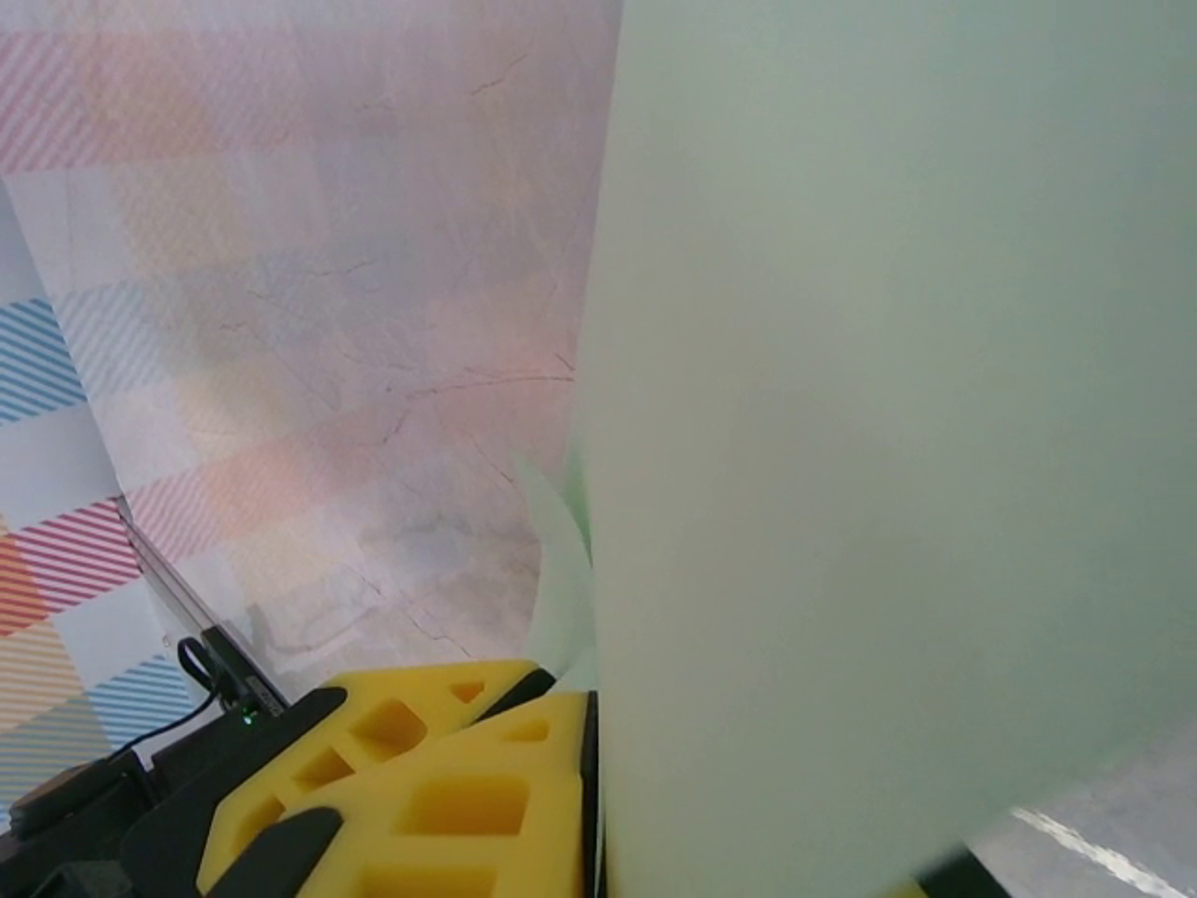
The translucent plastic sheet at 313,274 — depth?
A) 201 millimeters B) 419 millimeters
A) 201 millimeters
